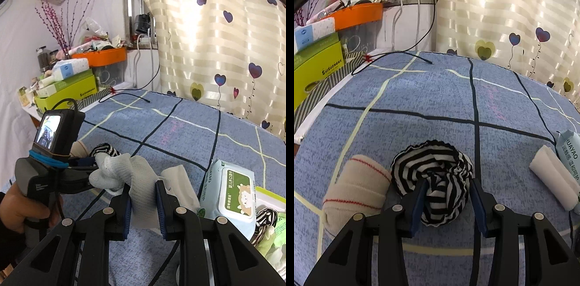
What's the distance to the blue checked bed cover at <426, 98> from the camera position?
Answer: 207 millimetres
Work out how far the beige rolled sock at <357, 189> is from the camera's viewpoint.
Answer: 83 millimetres
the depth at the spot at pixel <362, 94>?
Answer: 205 millimetres
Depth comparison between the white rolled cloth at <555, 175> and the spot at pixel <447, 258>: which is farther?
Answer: The white rolled cloth at <555, 175>
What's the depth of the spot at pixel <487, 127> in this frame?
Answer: 182 millimetres
